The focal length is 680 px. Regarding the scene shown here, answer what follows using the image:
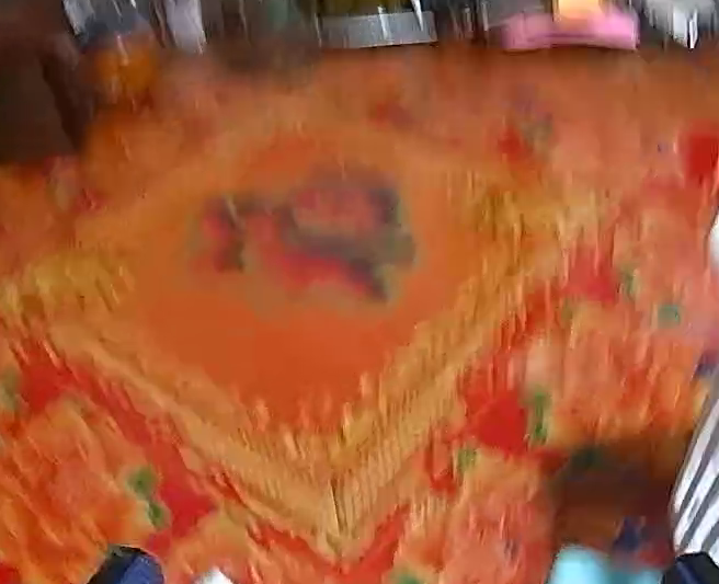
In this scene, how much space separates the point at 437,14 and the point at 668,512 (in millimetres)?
462

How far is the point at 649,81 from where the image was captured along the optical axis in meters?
0.534

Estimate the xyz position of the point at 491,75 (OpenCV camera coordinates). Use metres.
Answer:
(0.106, -0.183, 0.537)

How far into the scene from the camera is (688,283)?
0.339 m

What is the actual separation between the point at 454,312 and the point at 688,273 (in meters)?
0.138

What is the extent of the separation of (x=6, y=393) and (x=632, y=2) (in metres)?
0.650

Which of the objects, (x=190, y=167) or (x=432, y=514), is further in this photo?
(x=190, y=167)

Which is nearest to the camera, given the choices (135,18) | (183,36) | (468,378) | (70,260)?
(468,378)

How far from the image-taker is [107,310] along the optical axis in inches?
13.77

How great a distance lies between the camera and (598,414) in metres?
0.279

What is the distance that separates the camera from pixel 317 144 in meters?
0.462

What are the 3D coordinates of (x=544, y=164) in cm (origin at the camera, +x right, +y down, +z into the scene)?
(12.0, -8.5, 43.0)

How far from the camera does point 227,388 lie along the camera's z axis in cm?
30.6

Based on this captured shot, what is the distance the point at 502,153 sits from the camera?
1.449 ft

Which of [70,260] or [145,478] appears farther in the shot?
[70,260]

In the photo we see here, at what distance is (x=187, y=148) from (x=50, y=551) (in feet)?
1.010

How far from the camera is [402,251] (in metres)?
0.370
